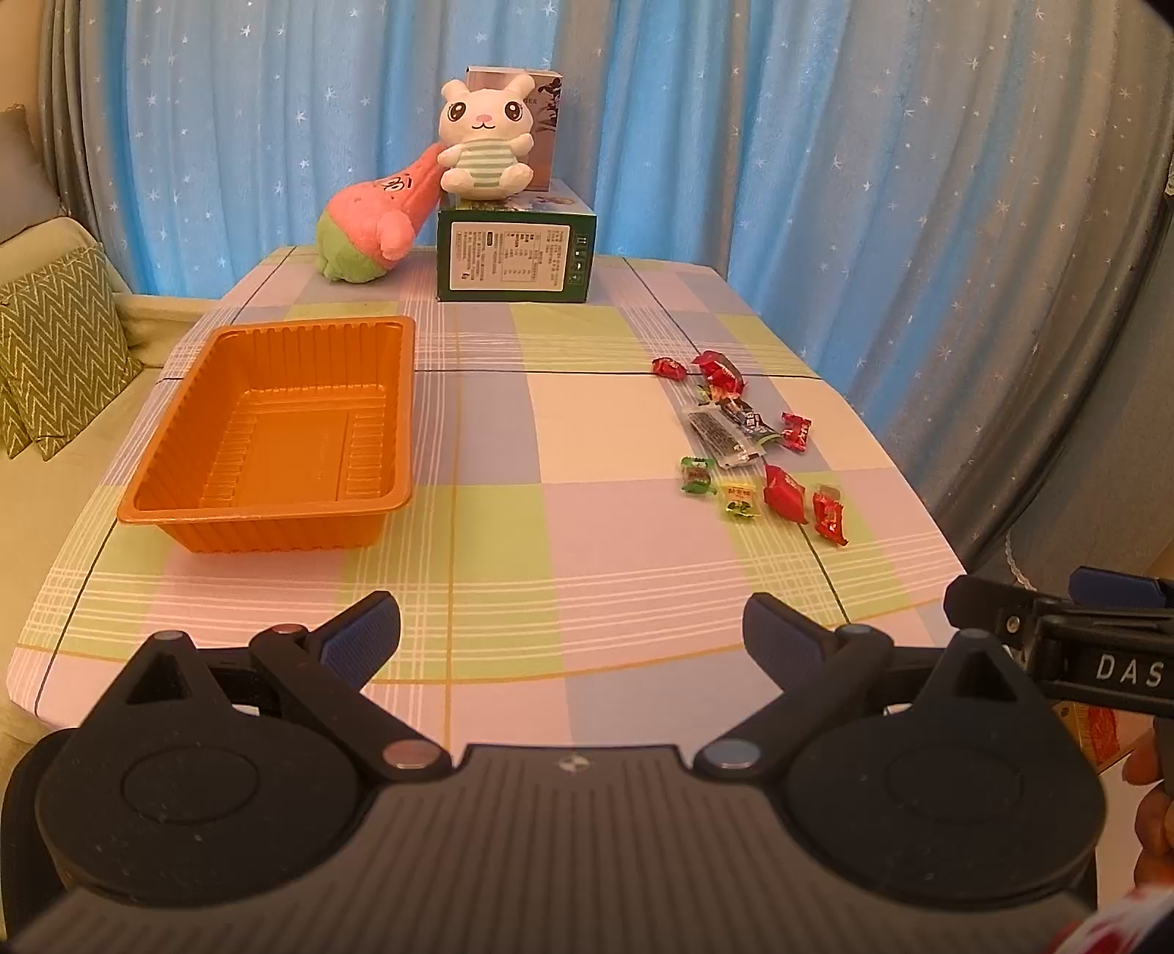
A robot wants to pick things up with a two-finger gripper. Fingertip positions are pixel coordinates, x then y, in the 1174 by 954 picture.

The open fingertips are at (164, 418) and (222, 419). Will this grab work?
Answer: Yes

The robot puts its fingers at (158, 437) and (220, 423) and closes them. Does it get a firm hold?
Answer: Yes

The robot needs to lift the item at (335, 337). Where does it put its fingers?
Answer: [[375, 432], [440, 442]]

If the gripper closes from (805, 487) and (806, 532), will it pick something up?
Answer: No

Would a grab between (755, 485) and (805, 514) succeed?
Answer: Yes

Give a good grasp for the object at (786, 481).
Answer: [[744, 495], [808, 511]]

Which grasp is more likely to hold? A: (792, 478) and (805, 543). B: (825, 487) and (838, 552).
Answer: B

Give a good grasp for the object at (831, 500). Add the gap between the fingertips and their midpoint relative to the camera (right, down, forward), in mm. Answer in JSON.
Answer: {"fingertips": [[801, 501], [847, 533]], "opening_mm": 53, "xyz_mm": [227, 48, 458]}

